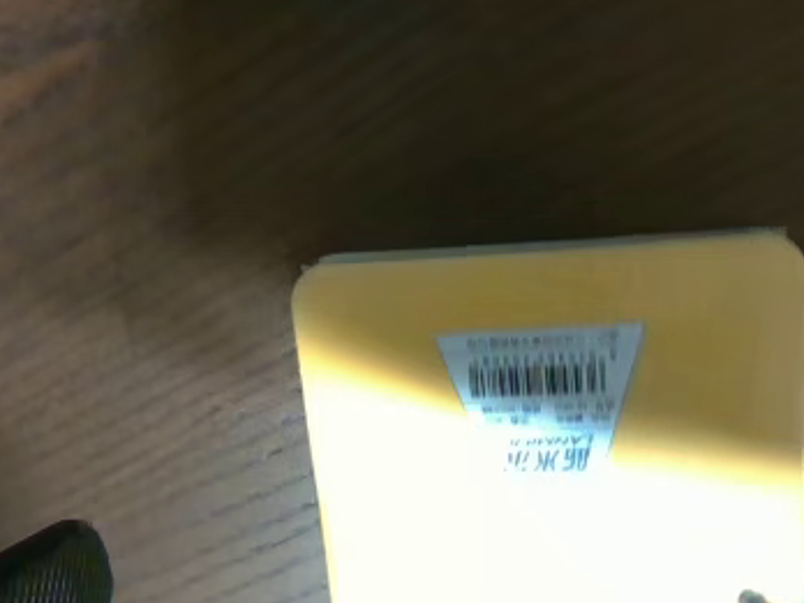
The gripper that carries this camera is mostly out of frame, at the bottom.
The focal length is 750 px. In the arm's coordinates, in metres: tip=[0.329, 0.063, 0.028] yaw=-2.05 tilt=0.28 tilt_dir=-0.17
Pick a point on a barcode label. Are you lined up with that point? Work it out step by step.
Barcode label: pixel (541, 380)
Where the gripper would land: (474, 493)
Error right in the image ≈ 0.010 m
Error up in the image ≈ 0.020 m
Image right, in the arm's axes = (cos(yaw), sin(yaw)) = (cos(-2.05), sin(-2.05)) = (-0.461, -0.887)
Image up, in the arm's axes = (-sin(yaw), cos(yaw)) = (0.887, -0.461)
Move = error right × image right + error up × image up = 0.010 × (-0.461, -0.887) + 0.020 × (0.887, -0.461) = (0.013, -0.018) m
Goal = tip + move = (0.329, 0.063) + (0.013, -0.018) = (0.342, 0.045) m
Length of the move = √(0.013² + (-0.018)²) = 0.022 m
Lined up (within 0.02 m)? 0.022 ≥ 0.02, so no
